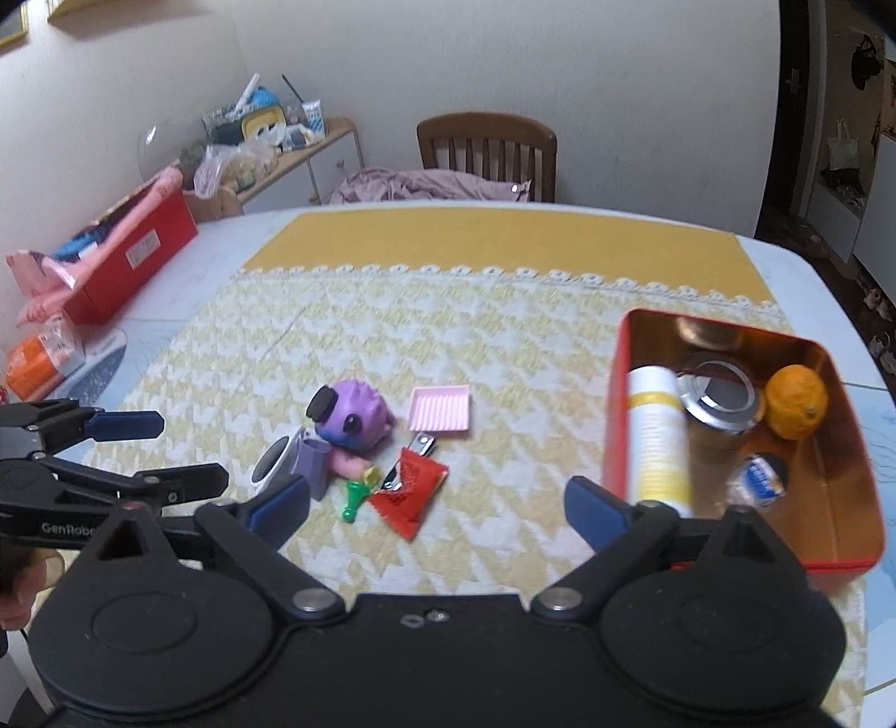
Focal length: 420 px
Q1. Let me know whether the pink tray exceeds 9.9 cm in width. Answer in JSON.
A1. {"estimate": false}

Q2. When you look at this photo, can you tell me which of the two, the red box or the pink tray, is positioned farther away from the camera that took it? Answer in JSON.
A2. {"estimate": "red box"}

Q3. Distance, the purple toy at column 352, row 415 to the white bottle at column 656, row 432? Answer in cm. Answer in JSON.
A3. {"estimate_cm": 18.2}

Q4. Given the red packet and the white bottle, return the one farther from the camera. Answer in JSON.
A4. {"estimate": "red packet"}

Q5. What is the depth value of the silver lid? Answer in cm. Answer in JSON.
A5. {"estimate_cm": 24.6}

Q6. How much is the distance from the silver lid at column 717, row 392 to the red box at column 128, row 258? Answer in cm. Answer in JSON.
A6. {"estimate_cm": 81.4}

